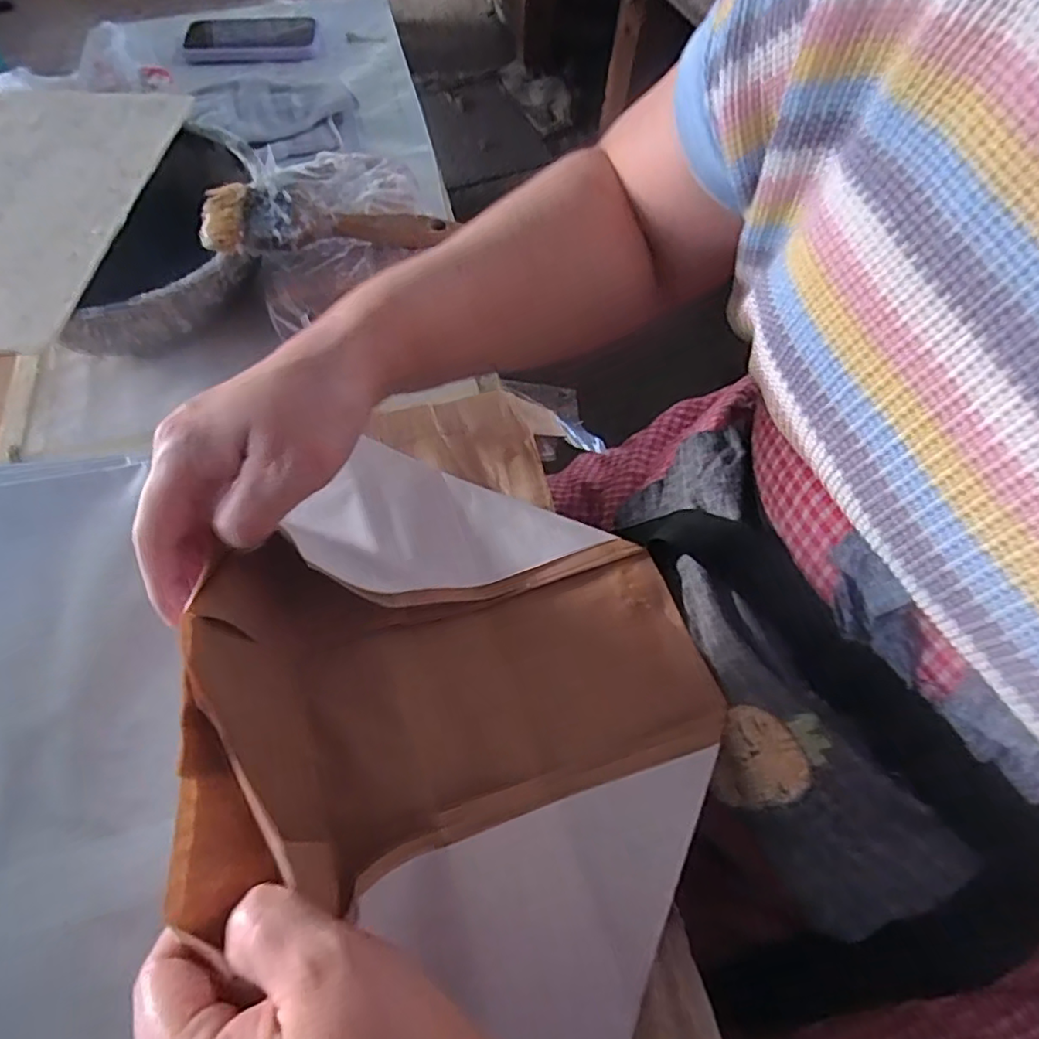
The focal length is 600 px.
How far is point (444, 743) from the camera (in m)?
0.228
